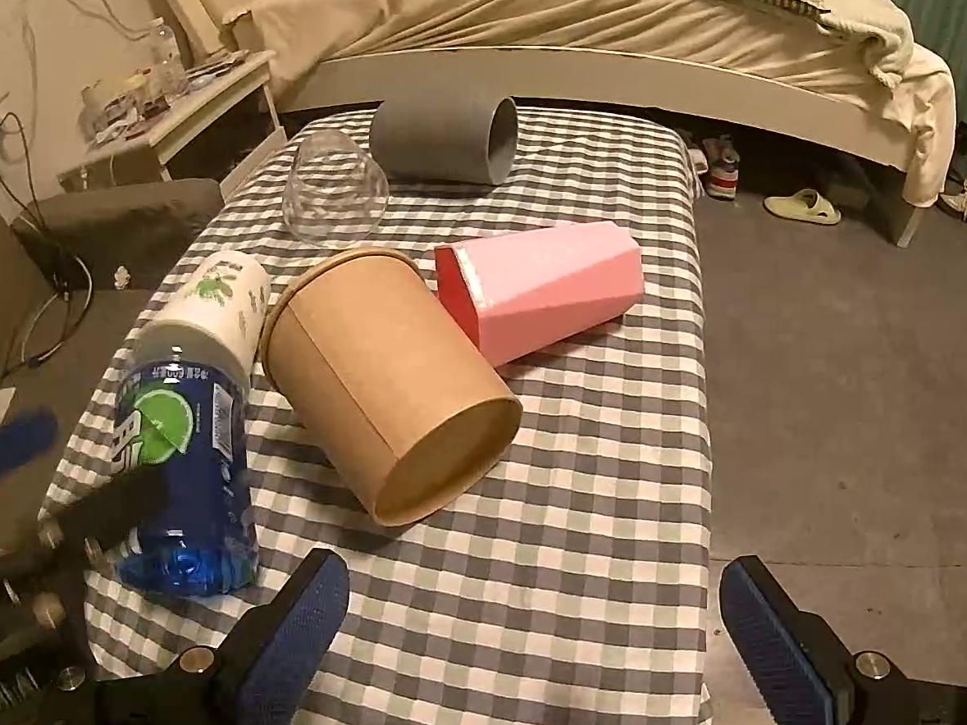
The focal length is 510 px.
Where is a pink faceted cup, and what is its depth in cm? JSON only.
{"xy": [545, 289], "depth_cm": 22.4}
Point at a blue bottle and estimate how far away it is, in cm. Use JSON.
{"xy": [184, 474], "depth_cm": 15.7}
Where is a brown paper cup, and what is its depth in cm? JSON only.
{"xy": [393, 384], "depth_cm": 16.7}
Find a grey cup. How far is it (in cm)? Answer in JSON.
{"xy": [446, 142], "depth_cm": 31.7}
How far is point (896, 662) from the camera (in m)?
0.60
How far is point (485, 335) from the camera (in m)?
0.22
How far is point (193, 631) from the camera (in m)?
0.18
